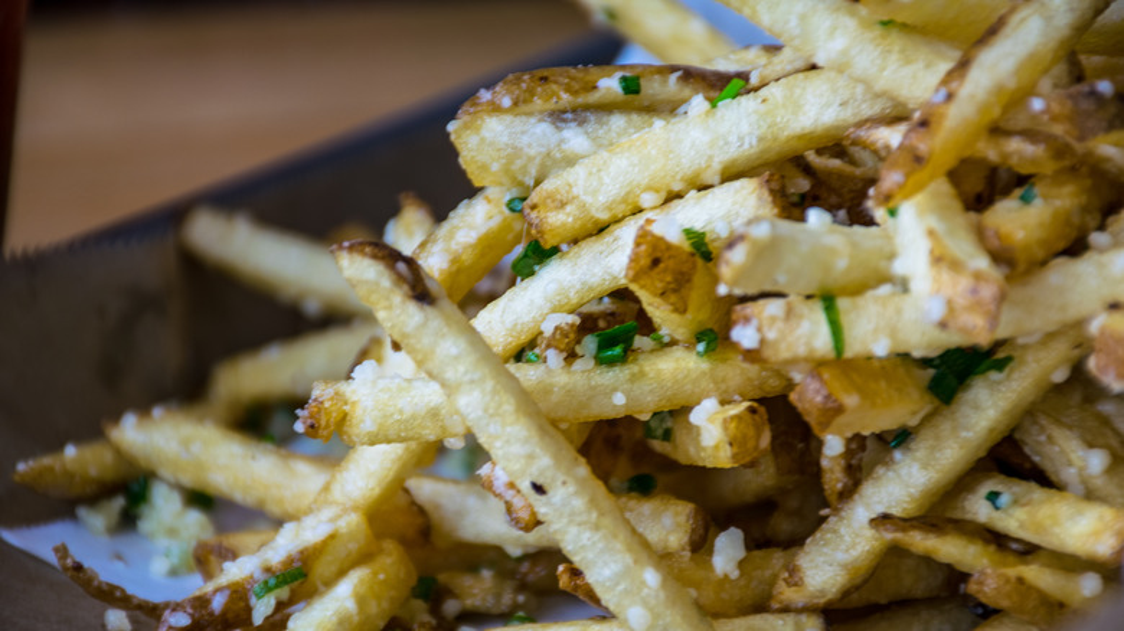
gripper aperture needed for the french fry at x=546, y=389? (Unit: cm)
approximately 0.9 centimetres
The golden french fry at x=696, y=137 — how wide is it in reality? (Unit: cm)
approximately 1.1 centimetres
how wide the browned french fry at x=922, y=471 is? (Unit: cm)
approximately 1.0 centimetres
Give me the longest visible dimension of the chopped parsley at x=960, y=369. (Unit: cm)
approximately 1.4 centimetres
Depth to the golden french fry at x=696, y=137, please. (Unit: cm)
approximately 27.5 centimetres
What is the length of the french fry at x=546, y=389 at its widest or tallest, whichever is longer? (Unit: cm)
approximately 7.8 centimetres
